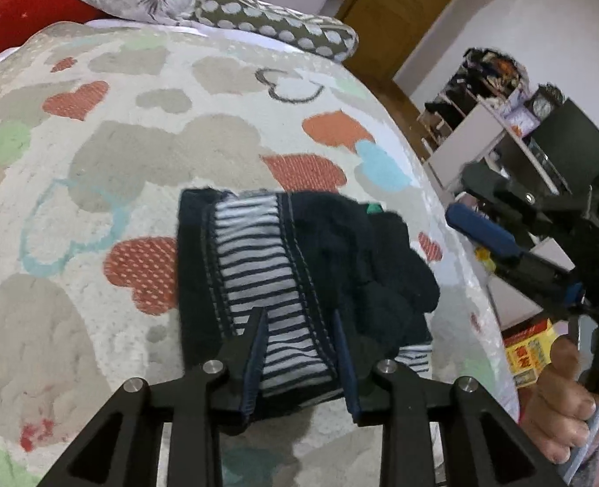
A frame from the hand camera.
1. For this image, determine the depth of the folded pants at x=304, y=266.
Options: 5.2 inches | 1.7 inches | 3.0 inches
5.2 inches
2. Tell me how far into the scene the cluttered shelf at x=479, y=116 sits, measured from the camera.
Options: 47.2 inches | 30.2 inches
47.2 inches
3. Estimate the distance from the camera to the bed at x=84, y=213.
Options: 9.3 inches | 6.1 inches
6.1 inches
